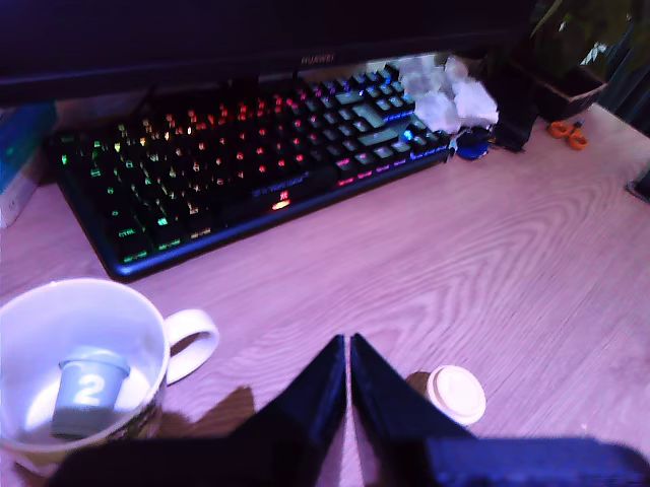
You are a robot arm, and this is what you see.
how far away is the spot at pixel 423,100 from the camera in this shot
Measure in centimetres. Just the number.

53.6

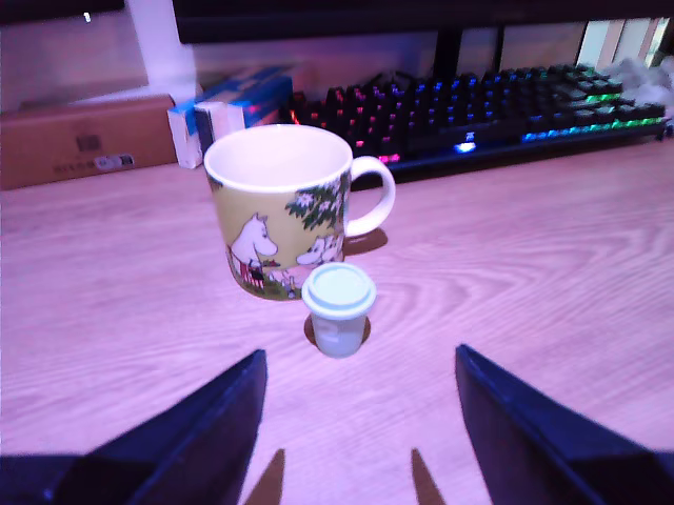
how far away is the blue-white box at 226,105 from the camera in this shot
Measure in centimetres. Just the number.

40.8

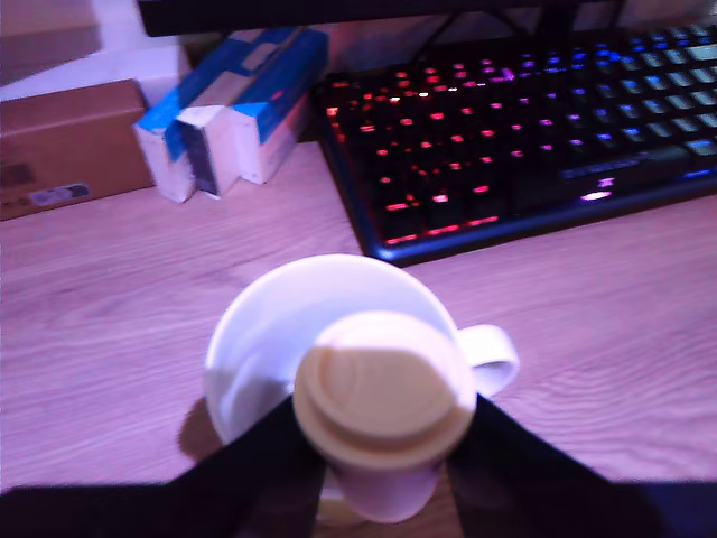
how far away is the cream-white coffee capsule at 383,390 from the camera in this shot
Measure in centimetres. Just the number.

9.9

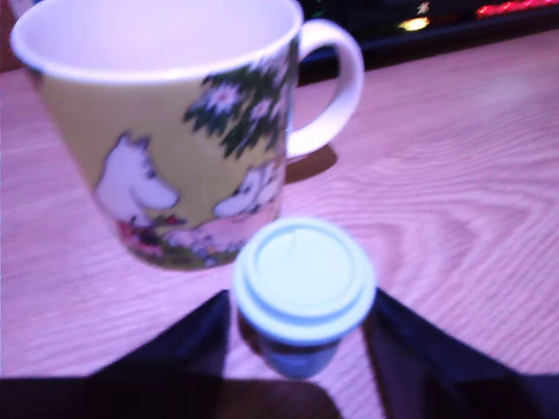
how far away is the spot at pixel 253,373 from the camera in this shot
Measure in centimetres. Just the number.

12.1

